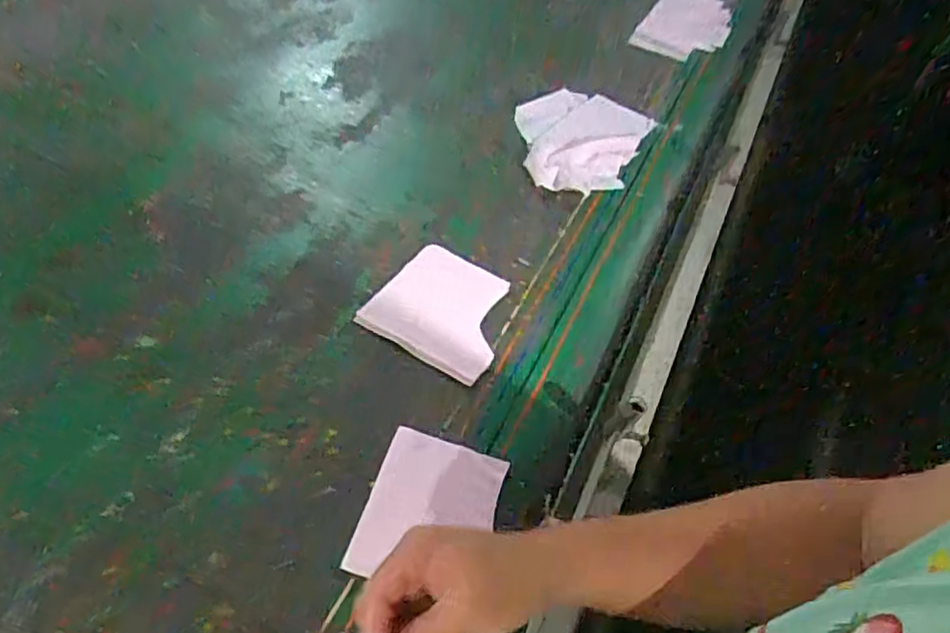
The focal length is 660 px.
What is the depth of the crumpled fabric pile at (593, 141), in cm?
97.5
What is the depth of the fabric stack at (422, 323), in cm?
73.8
